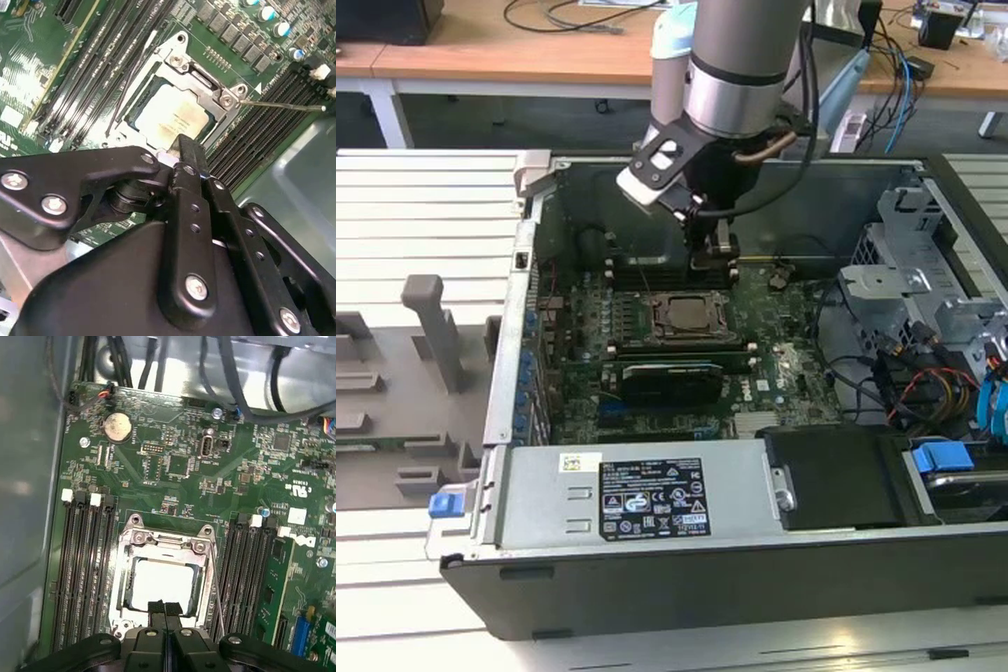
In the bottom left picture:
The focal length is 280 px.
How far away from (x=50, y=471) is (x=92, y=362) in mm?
94

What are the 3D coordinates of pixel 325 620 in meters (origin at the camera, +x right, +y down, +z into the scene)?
(0.111, 0.083, 0.201)

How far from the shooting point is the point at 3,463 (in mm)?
133

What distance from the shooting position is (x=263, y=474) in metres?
0.218

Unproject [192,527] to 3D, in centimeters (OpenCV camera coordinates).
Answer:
(1.9, 1.8, 21.7)

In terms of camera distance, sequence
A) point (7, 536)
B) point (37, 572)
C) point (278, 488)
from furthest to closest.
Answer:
point (278, 488), point (37, 572), point (7, 536)

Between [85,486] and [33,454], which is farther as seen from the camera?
[85,486]

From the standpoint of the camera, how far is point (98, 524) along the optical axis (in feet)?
0.689

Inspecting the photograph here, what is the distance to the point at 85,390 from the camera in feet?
0.671

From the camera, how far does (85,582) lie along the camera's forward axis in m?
0.213

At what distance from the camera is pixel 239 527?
0.681 ft

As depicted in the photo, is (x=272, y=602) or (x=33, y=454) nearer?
(x=33, y=454)

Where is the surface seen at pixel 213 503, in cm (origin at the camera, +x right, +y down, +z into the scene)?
(3.5, 0.0, 21.7)

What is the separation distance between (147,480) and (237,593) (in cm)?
11.2

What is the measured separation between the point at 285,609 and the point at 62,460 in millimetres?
212

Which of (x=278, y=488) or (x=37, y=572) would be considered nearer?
(x=37, y=572)

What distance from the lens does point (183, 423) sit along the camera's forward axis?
0.211m

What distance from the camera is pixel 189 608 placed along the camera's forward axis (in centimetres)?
21.6

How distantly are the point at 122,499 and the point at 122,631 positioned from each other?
0.104 m

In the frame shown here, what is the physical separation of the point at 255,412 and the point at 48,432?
15.1 cm

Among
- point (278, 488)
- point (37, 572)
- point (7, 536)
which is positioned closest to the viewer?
point (7, 536)

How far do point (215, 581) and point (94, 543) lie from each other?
0.100 metres

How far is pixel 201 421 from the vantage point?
21.2cm
